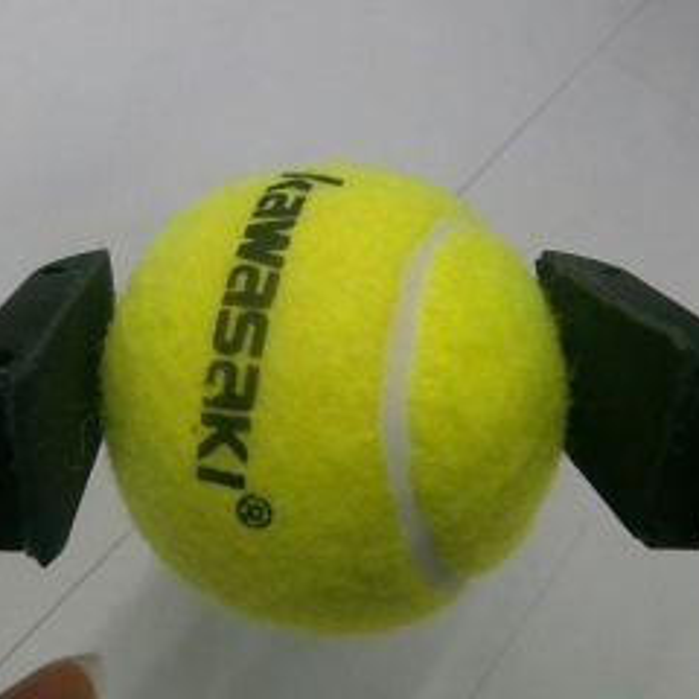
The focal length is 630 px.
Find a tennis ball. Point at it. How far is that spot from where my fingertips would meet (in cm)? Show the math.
Where the fingertips would meet: at (310, 322), depth ≈ 10.8 cm
Tennis ball: at (336, 371), depth ≈ 7.6 cm
Ahead = object depth - fingertip depth = 7.6 - 10.8 = -3.2 cm
Right of the fingertips ≈ 0.2 cm
Down from the fingertips ≈ 0.7 cm
Distance = sqrt(ahead^2 + right^2 + down^2) = sqrt((-3.2)^2 + 0.2^2 + 0.7^2) = 3.3 cm
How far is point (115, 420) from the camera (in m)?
0.09
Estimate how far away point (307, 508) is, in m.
0.08
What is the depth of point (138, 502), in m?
0.09
